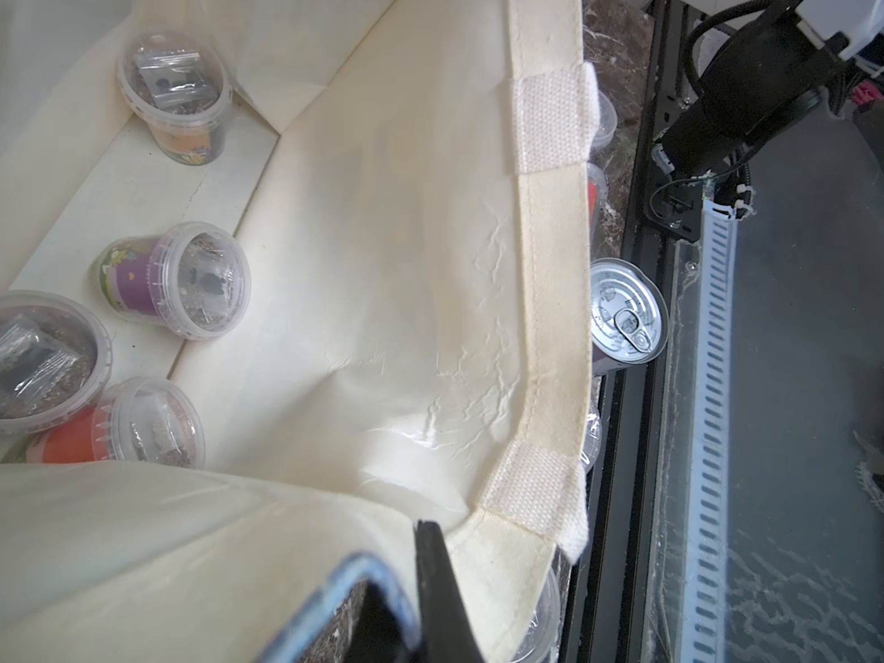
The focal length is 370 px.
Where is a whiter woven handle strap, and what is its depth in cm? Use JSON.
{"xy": [554, 98], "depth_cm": 13.7}
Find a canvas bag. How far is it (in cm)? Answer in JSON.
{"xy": [472, 89], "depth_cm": 15.9}
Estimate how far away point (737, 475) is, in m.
0.333
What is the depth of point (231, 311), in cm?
25.2
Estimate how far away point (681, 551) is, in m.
0.301
